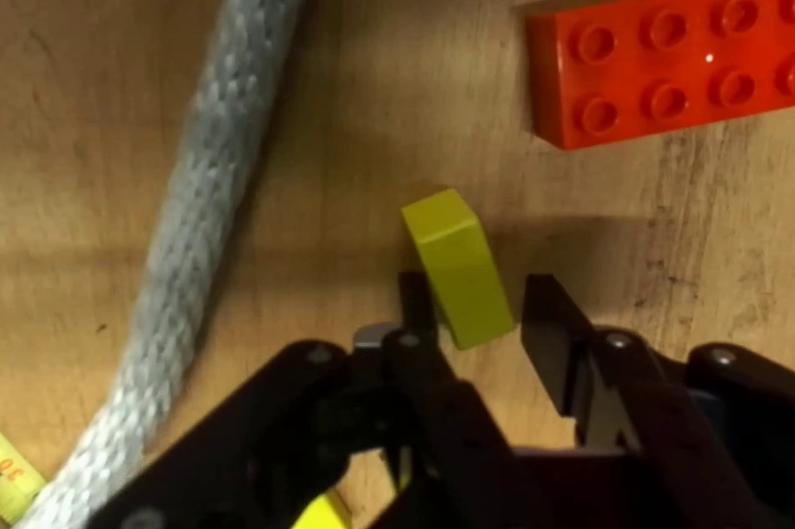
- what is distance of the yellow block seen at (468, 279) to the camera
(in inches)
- 5.9 in
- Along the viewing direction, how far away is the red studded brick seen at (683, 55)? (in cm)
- 13.9 cm
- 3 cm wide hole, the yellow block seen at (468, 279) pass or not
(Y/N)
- Y
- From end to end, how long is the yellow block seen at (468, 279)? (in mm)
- 41 mm
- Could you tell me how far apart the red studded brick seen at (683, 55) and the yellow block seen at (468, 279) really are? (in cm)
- 7.1 cm
